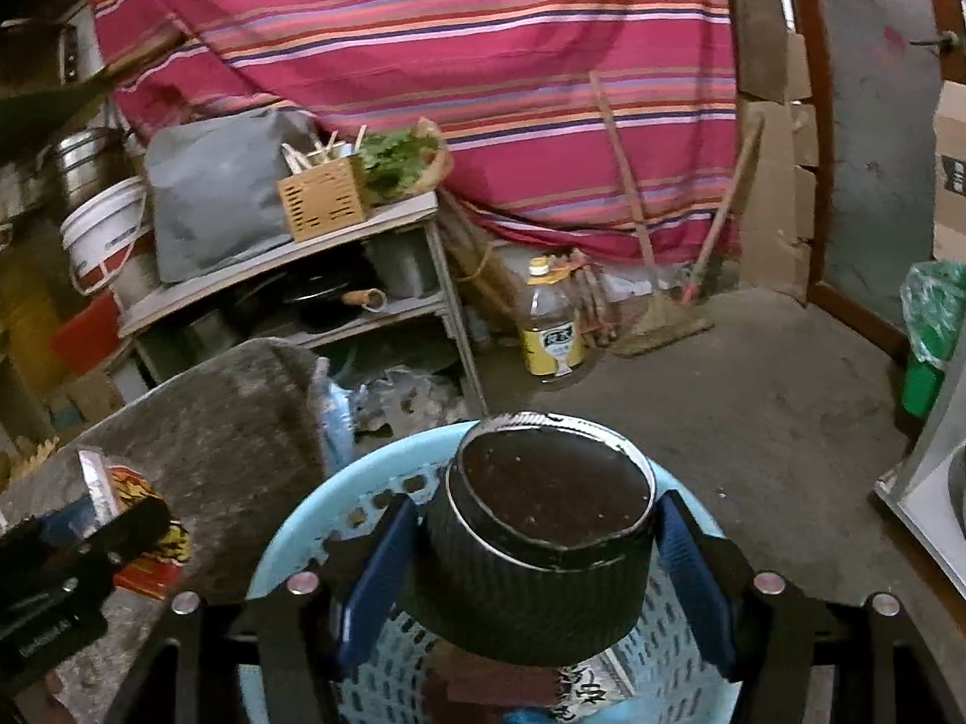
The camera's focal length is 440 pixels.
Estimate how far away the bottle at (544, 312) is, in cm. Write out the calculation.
Real size: about 30.4 cm
Edge pixels: (534, 258), (558, 377)
Apparent size = sqrt((558 - 534)^2 + (377 - 258)^2) = 121 px
Distance = focal length * real size / apparent size = 440 * 30.4 / 121 = 110.5 cm
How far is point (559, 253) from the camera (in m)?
1.236
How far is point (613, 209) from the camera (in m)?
1.186
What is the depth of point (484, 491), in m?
0.103
